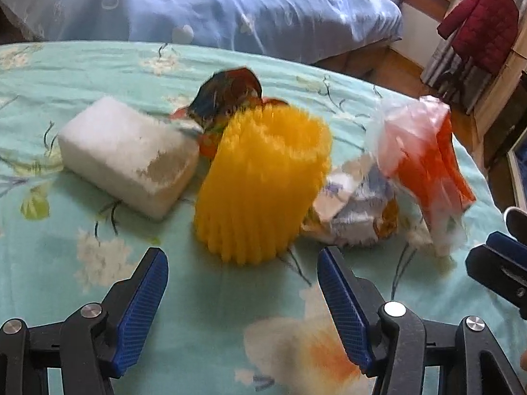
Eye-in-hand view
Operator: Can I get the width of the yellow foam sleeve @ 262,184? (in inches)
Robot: Around 2.0 in, I'd say.
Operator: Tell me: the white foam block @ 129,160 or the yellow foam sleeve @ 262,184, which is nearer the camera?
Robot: The yellow foam sleeve is in front.
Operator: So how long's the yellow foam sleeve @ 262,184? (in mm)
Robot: I'd guess 88 mm.
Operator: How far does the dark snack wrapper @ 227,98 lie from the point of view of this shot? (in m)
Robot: Roughly 0.178 m from the viewpoint.
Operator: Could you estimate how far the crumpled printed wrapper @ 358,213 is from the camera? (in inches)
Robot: I'd estimate 6.5 in.
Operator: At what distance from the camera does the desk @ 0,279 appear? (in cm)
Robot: 11.7 cm, roughly.
